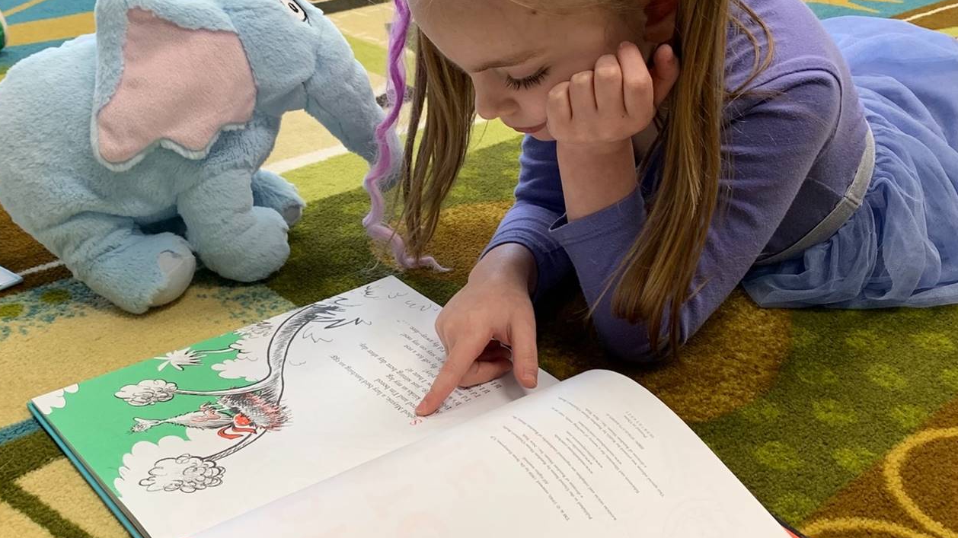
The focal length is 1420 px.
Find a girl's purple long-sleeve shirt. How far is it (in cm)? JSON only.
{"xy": [753, 190], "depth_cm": 83.9}
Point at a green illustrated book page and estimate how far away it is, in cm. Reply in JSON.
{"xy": [259, 409], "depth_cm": 80.0}
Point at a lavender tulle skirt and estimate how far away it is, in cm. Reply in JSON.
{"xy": [934, 179], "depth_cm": 99.0}
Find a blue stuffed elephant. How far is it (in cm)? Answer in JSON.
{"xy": [166, 133], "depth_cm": 87.9}
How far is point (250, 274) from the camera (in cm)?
95.1
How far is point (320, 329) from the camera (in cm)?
87.6
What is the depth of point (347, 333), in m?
0.875
